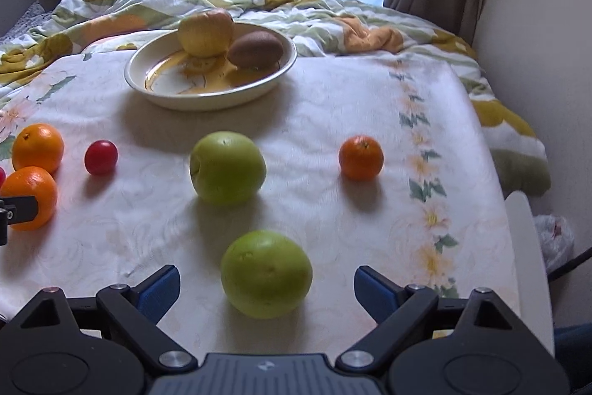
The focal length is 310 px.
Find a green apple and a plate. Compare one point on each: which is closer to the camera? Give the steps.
Green apple: pixel (266, 271), depth ≈ 15.5 cm
Plate: pixel (155, 52), depth ≈ 35.7 cm
Comparison: 15.5 < 35.7
Closer: green apple
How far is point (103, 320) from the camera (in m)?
0.077
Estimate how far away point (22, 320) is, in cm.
6.2
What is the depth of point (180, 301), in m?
0.185
